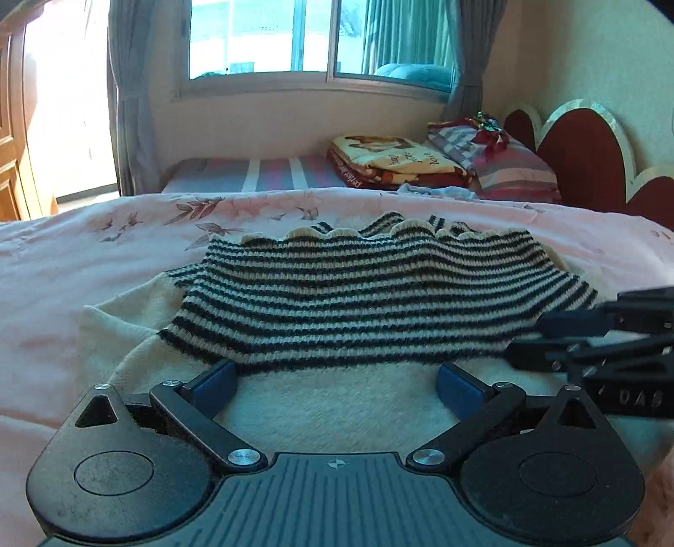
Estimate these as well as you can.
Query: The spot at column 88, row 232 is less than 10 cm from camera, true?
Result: no
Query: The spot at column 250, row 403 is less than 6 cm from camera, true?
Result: no
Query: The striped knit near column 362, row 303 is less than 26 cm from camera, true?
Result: yes
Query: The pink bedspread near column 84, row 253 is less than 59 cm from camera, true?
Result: yes
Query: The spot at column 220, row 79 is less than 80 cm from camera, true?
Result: no
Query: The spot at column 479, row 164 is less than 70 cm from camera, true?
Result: no
